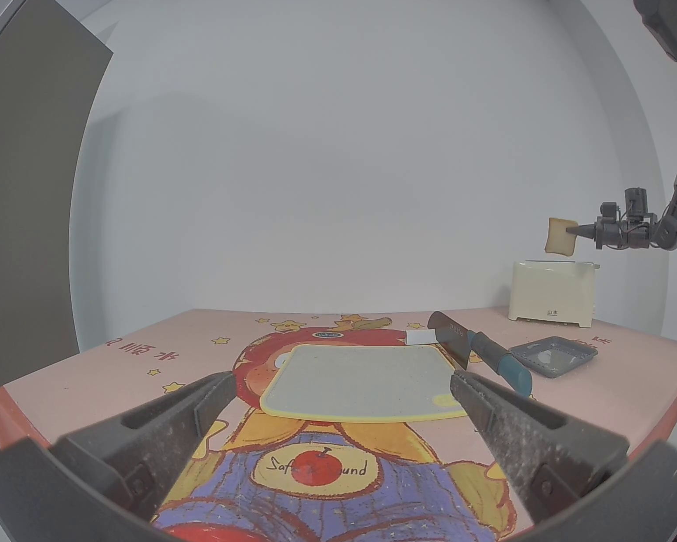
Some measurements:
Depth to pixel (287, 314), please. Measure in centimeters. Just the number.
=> 65
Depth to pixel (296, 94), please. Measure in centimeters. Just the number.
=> 62
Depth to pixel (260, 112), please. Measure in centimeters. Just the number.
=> 62
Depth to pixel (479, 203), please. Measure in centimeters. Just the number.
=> 66
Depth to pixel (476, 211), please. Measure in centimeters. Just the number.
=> 66
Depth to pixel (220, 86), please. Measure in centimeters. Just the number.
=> 61
